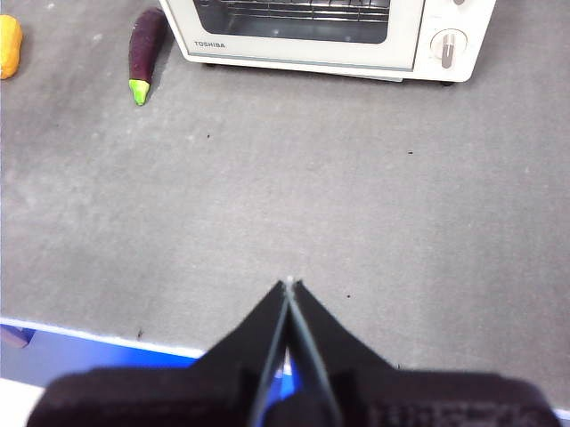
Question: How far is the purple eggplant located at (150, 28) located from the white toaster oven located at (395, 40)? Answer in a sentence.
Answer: Measured point to point, the purple eggplant located at (150, 28) and the white toaster oven located at (395, 40) are 345 millimeters apart.

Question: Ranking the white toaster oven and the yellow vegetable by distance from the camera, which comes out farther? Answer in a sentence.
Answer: Measured from the camera, the farther of the white toaster oven and the yellow vegetable is the yellow vegetable.

